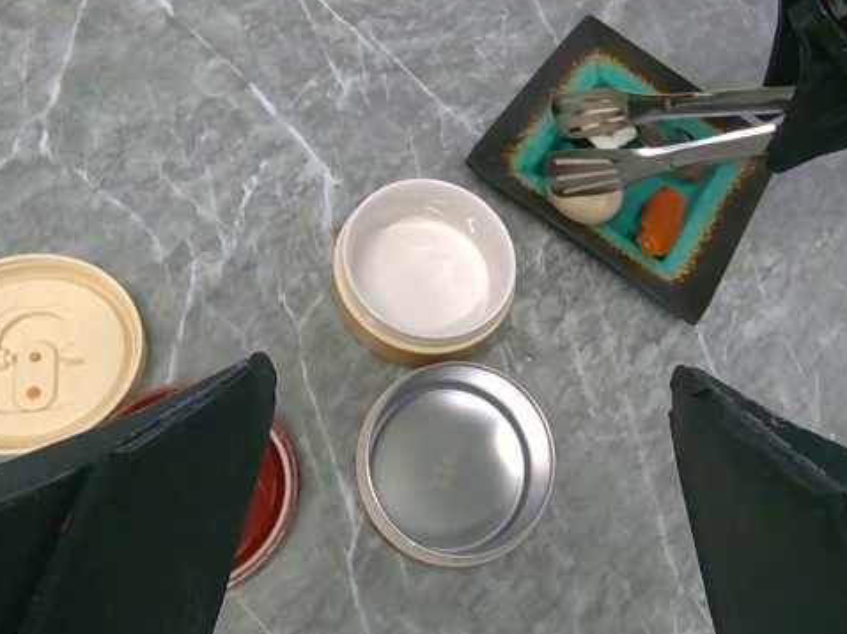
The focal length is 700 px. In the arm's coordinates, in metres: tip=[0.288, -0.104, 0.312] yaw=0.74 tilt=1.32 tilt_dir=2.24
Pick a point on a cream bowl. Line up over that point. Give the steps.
Cream bowl: at (426, 248)
Spot straight below the gripper: (362, 529)
Gap right in the picture ~ 0.026 m
Gap up in the picture ~ 0.182 m
Picture right, in the arm's axes = (cos(yaw), sin(yaw)) = (cos(0.74), sin(0.74)) = (0.738, 0.674)
Picture up, in the arm's axes = (-sin(yaw), cos(yaw)) = (-0.674, 0.738)
Move = gap right * picture right + gap up * picture up = 0.026 * (0.738, 0.674) + 0.182 * (-0.674, 0.738) = (-0.103, 0.152) m
Goal = tip + move = (0.288, -0.104) + (-0.103, 0.152) = (0.185, 0.048) m
Distance to move = sqrt((-0.103)**2 + 0.152**2) = 0.184 m
Lined up before moving (within 0.02 m)? 0.184 >= 0.02, so no
